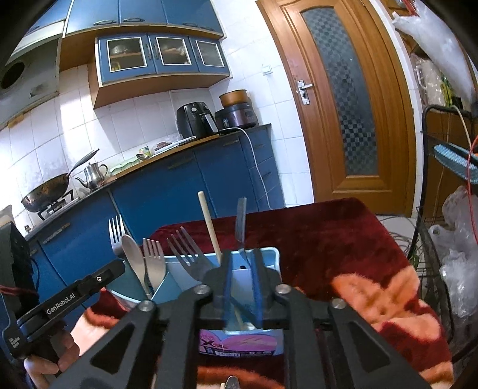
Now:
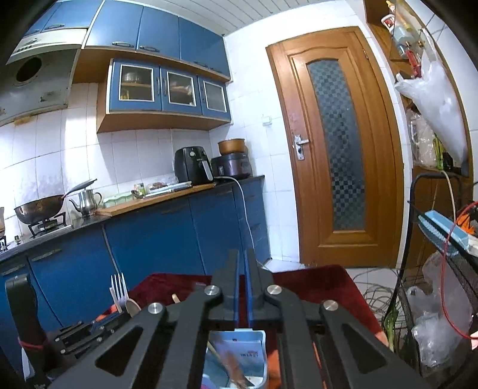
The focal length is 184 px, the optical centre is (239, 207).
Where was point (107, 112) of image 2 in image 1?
[101, 85]
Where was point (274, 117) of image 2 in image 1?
[274, 65]
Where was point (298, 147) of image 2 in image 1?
[302, 91]
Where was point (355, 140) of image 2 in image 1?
[360, 83]
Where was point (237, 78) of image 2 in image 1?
[231, 33]
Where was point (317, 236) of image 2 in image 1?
[330, 182]
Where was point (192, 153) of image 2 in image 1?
[193, 109]
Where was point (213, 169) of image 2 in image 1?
[218, 123]
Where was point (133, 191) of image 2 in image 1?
[138, 155]
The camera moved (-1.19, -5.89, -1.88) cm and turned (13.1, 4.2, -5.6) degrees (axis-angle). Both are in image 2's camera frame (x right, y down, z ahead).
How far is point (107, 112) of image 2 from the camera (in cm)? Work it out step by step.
In image 1: (101, 85)
Lens distortion: too large to triangulate
Estimated depth ≈ 70.2 cm
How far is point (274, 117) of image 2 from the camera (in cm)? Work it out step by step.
In image 1: (274, 65)
Lens distortion: too large to triangulate
Estimated depth ≈ 132.7 cm
